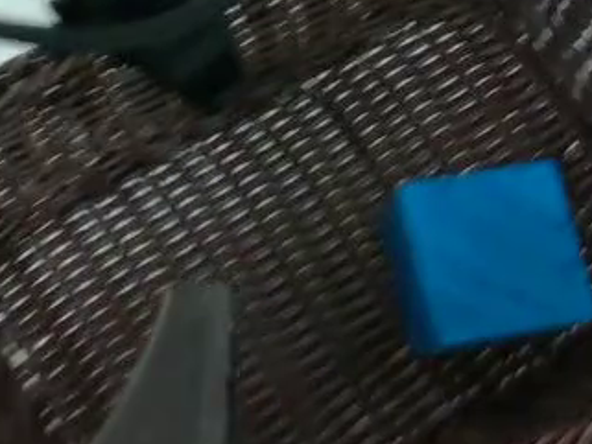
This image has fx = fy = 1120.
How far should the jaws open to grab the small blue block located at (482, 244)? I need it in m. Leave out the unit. 0.066
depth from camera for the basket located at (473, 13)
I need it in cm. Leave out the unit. 49.3
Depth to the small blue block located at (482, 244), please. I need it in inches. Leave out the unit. 15.4
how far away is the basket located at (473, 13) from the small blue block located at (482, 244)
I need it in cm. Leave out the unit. 13.5
